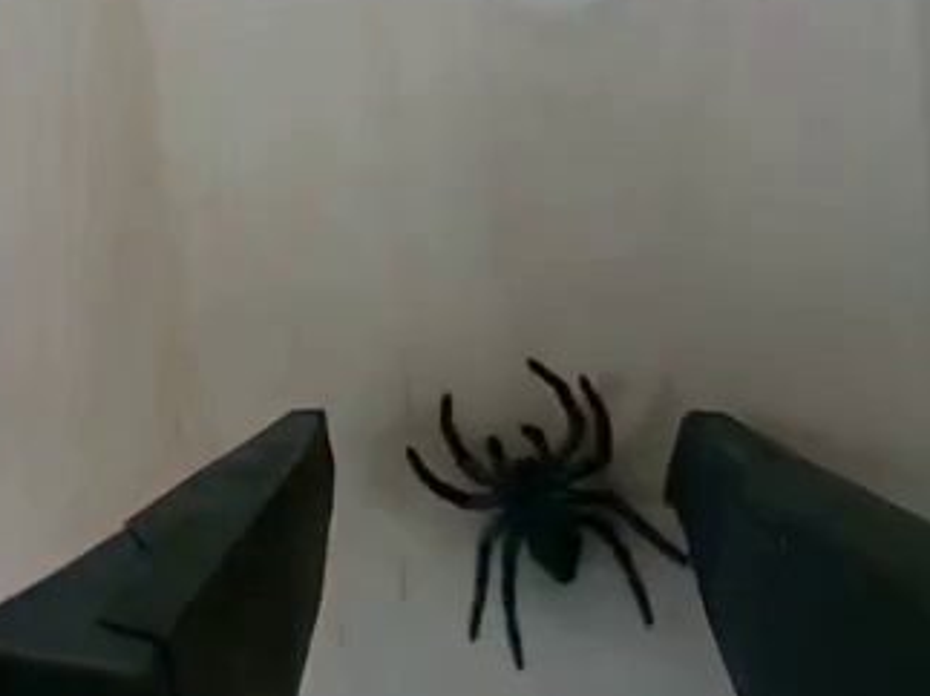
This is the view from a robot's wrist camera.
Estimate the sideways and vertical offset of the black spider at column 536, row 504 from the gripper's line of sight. Right: 0.2 centimeters, down: 0.6 centimeters
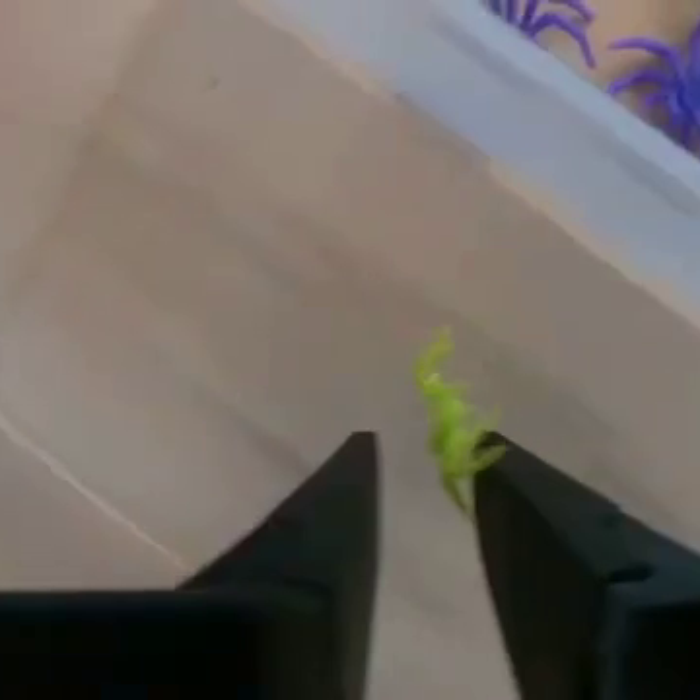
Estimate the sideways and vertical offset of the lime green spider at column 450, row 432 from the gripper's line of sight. Right: 0.4 centimeters, up: 0.1 centimeters
